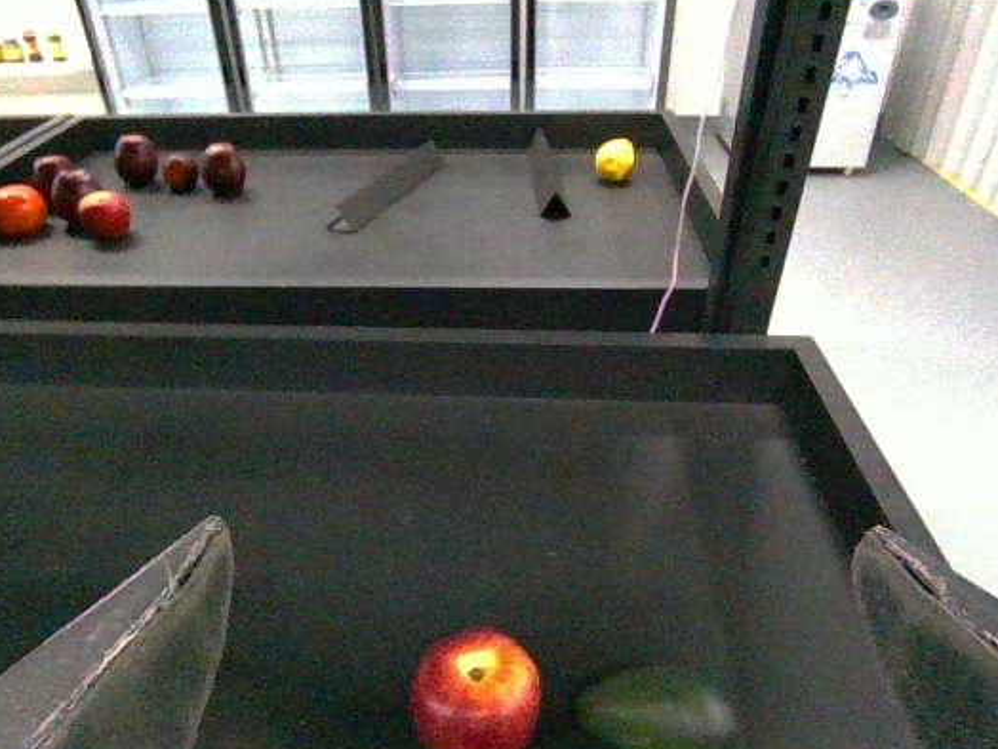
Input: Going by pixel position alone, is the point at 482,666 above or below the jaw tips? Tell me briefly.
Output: The point at 482,666 appears below the jaw tips in the picture.
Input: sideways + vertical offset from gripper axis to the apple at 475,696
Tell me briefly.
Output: It's 1.2 centimeters left and 31.7 centimeters down.
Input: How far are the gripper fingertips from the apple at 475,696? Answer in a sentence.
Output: The separation between the fingertips and the apple at 475,696 measures 38.5 centimeters.
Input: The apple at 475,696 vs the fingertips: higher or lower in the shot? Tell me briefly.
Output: In the shot, the apple at 475,696 appears lower than the fingertips.
